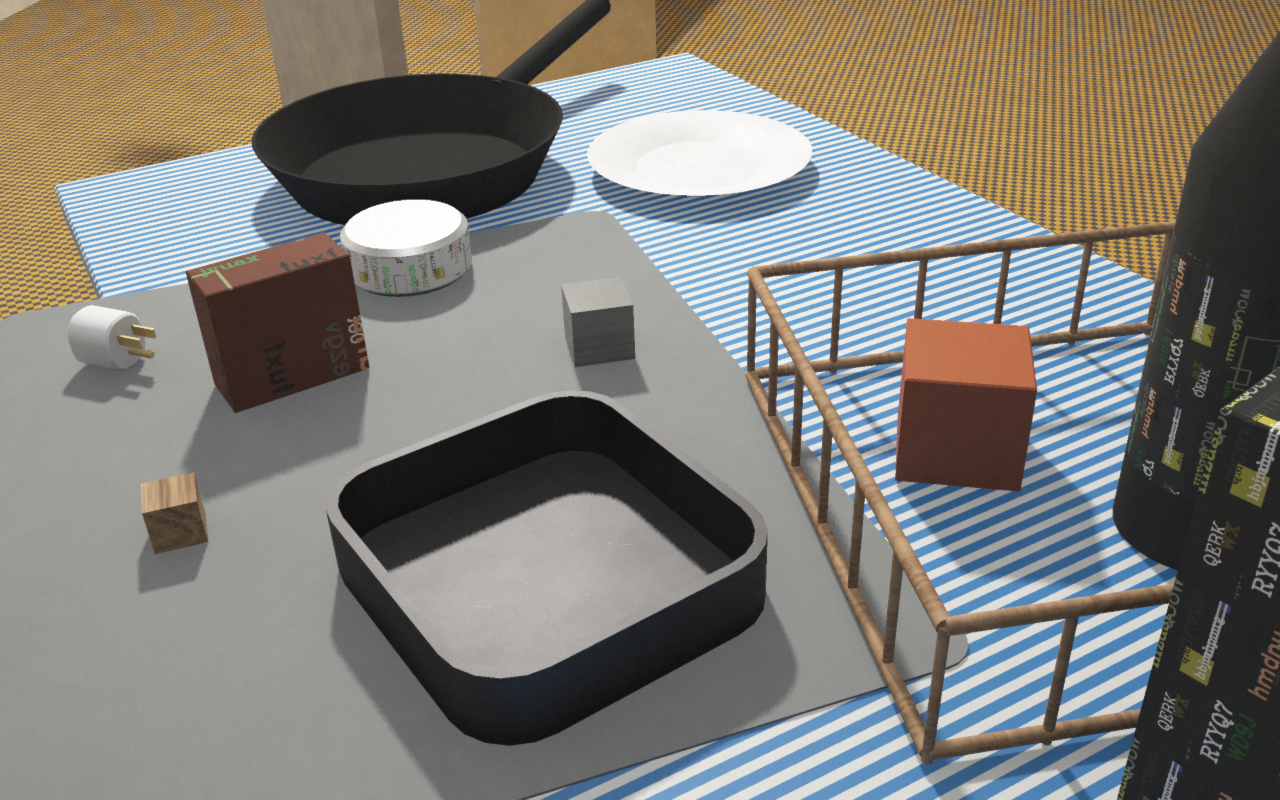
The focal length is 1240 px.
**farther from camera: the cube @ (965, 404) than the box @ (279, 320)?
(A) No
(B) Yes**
(A)

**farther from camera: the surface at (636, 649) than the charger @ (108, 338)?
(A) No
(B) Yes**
(A)

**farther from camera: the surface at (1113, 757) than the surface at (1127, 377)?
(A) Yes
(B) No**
(B)

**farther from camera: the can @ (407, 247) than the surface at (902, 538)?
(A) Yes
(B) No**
(A)

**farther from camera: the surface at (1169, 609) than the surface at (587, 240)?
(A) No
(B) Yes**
(A)

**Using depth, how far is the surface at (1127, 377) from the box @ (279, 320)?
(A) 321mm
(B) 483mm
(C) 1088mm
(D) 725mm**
(B)

